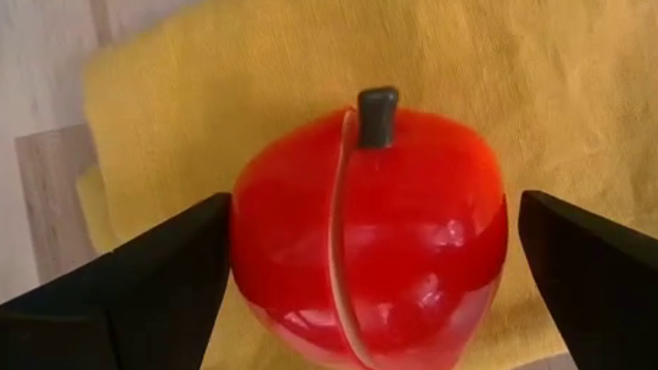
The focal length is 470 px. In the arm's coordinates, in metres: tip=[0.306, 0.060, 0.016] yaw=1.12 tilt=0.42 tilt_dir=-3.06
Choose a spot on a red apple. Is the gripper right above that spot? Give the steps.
Red apple: at (367, 237)
Where the gripper would land: (384, 210)
Offset right in the image ≈ 0.001 m
Offset up in the image ≈ 0.000 m
Image right, in the arm's axes = (cos(yaw), sin(yaw)) = (cos(1.12), sin(1.12)) = (0.436, 0.900)
Image up, in the arm's axes = (-sin(yaw), cos(yaw)) = (-0.900, 0.436)
Move = offset right × image right + offset up × image up = 0.001 × (0.436, 0.900) + 0.000 × (-0.900, 0.436) = (0.000, 0.001) m
Target = tip + move = (0.306, 0.060) + (0.000, 0.001) = (0.306, 0.061) m
Distance to move = √(0.000² + 0.001²) = 0.001 m
Lined up (within 0.02 m)? 0.001 < 0.02, so yes
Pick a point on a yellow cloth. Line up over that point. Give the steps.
Yellow cloth: at (559, 30)
Where the gripper would land: (384, 210)
Offset right in the image ≈ 0.041 m
Offset up in the image ≈ 0.043 m
Image right, in the arm's axes = (cos(yaw), sin(yaw)) = (cos(1.12), sin(1.12)) = (0.436, 0.900)
Image up, in the arm's axes = (-sin(yaw), cos(yaw)) = (-0.900, 0.436)
Move = offset right × image right + offset up × image up = 0.041 × (0.436, 0.900) + 0.043 × (-0.900, 0.436) = (-0.021, 0.056) m
Target = tip + move = (0.306, 0.060) + (-0.021, 0.056) = (0.285, 0.116) m
Distance to move = √((-0.021)² + 0.056²) = 0.060 m
Lined up to begin with (within 0.02 m)? 0.060 ≥ 0.02, so no
